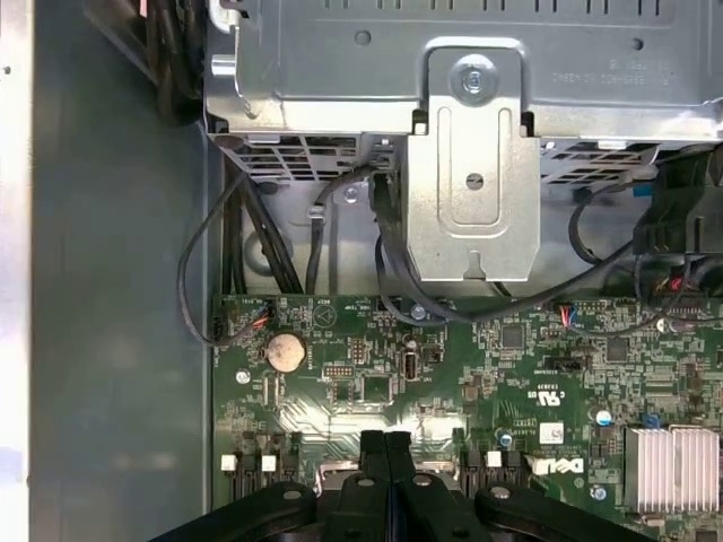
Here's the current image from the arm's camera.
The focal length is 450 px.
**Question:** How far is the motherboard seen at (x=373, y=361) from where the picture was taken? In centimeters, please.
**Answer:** 24.2 centimeters

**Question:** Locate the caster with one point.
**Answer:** not found

